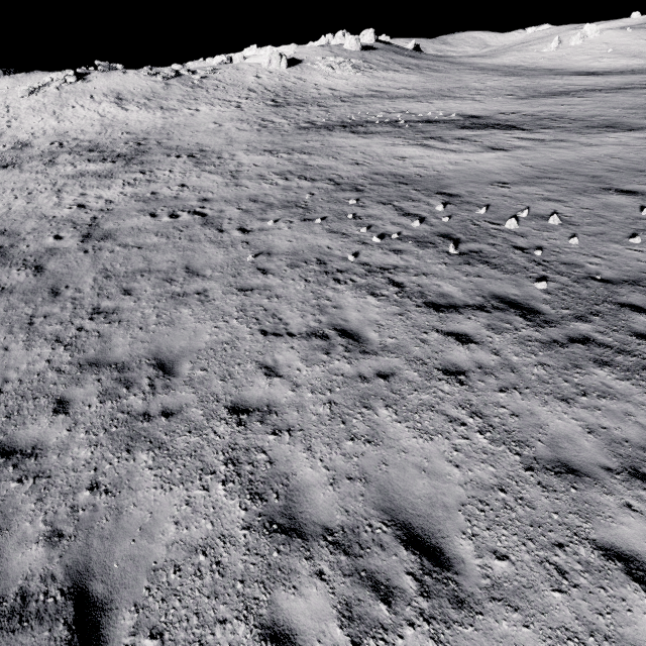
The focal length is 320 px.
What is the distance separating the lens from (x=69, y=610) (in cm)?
386

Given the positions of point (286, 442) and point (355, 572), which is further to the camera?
point (286, 442)

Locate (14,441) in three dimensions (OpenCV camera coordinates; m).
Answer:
(-5.53, 2.13, 5.79)

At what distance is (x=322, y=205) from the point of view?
13.7 m

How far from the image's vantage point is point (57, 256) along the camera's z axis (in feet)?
38.7

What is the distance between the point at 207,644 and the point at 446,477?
11.6 feet

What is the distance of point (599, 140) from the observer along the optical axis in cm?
1869

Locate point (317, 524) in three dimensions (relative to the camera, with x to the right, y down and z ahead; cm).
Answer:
(-8, 273, 438)

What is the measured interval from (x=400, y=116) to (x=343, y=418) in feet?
108

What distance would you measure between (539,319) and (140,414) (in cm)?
853

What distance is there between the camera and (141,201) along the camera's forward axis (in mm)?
15844

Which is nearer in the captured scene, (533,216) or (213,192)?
(533,216)

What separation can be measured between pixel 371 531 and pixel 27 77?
70.0 metres

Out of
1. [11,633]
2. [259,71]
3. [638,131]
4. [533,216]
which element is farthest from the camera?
[259,71]

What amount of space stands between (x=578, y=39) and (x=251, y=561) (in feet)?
336

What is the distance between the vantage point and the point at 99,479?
16.8ft

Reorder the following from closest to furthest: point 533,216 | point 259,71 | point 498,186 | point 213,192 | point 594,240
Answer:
point 594,240 → point 533,216 → point 498,186 → point 213,192 → point 259,71

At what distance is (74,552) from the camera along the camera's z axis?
4.33 metres

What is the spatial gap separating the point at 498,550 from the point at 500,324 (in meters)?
4.60

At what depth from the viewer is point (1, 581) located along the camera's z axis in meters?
4.12

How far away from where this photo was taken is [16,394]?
6695 millimetres

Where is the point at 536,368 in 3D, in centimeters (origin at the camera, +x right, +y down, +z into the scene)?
(406, 87, 614)

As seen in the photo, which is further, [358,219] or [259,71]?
[259,71]
